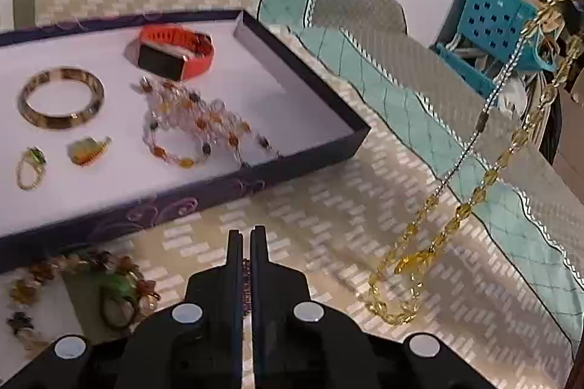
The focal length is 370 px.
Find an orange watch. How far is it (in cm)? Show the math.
Position in the image: (158, 56)
Edge pixels: (138, 41), (210, 64)
Span in pixels = sqrt((210 - 138)**2 + (64 - 41)**2) = 76 px
Real span ~ 6.2 cm
Depth = focal length * real span / span in pixels = 370 * 6.2 / 76 = 30.2 cm
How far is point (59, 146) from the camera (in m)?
0.21
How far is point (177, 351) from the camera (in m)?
0.07
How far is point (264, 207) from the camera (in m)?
0.23
